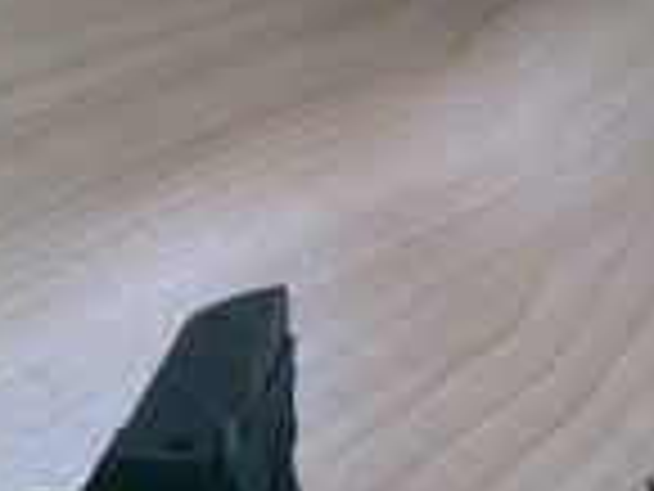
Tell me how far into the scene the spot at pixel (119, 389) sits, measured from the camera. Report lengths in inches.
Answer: 6.1 in
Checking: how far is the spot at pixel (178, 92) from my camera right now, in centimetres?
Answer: 18.4 cm
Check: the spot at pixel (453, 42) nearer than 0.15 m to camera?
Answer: nope
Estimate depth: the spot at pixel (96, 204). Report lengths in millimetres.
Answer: 170 mm
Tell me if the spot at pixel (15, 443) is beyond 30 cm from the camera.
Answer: nope
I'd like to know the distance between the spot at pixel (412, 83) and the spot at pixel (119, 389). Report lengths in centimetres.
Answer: 8.4 cm
